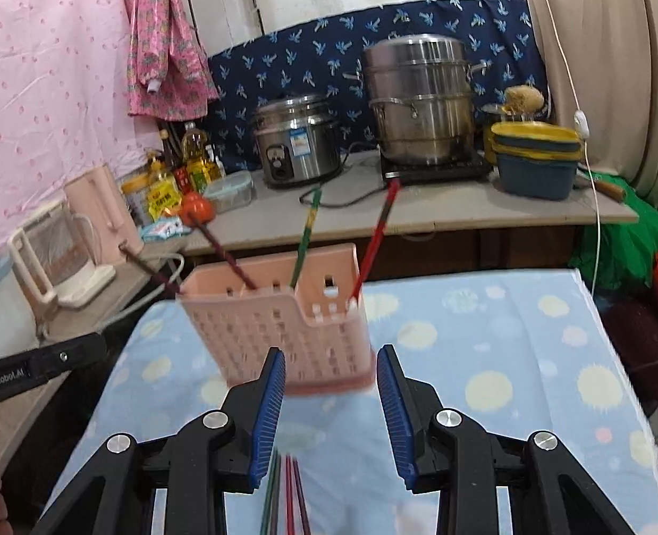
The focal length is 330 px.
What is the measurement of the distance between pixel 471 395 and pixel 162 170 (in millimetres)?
982

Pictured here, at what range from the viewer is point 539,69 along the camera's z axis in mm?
731

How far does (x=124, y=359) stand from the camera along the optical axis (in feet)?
1.554

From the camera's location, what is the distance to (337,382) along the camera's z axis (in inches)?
13.44

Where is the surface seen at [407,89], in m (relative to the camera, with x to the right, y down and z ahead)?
(0.178, -0.405, 0.658)

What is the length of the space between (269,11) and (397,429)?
137.3 centimetres

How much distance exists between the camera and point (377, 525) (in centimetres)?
20.8

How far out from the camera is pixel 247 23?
0.995 m

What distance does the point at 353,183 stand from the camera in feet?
2.882

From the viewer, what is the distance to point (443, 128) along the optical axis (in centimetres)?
69.7

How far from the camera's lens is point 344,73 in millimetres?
976

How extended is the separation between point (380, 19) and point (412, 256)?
792mm

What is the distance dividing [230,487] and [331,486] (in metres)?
0.238

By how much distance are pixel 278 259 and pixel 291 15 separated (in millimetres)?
1131

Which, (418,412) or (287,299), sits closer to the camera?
(418,412)

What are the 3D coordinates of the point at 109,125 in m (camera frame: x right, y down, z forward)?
(-0.762, -0.499, 0.885)

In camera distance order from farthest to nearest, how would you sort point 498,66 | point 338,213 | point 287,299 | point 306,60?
point 306,60
point 498,66
point 338,213
point 287,299

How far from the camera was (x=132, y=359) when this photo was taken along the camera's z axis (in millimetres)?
470

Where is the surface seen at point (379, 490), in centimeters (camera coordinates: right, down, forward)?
(4.4, 19.3, 23.7)

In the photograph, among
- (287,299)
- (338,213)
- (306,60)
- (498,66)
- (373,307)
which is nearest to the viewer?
(287,299)

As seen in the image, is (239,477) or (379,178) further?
(379,178)

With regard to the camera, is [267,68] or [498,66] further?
[267,68]

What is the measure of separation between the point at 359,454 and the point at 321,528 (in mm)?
82
